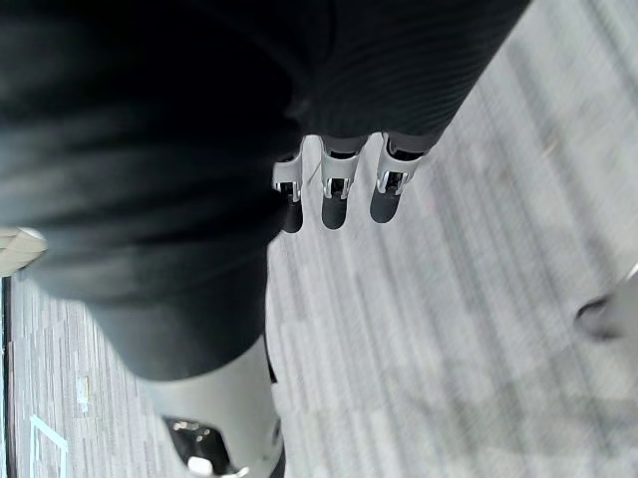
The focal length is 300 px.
### Who is nearer to the camera, the spot at (x=443, y=323) or the spot at (x=343, y=462)? Tell me briefly.
Should be the spot at (x=443, y=323).

### At what distance from the camera does the spot at (x=178, y=292) appear? Tell me briefly.
Estimated at 5.7 cm.

### is the spot at (x=369, y=326) nearer to camera compared to the spot at (x=464, y=173)
Reply YES or NO.
NO.

### The spot at (x=550, y=46) is how far from the camera? Tell me briefly.
The spot at (x=550, y=46) sits about 48.5 cm away.

### The spot at (x=558, y=448) closer than 100 cm to the lens? Reply YES or NO.
YES.

### The spot at (x=443, y=323) is how far from the spot at (x=464, y=173)? Tell me briefly.
I'd say 27.9 cm.

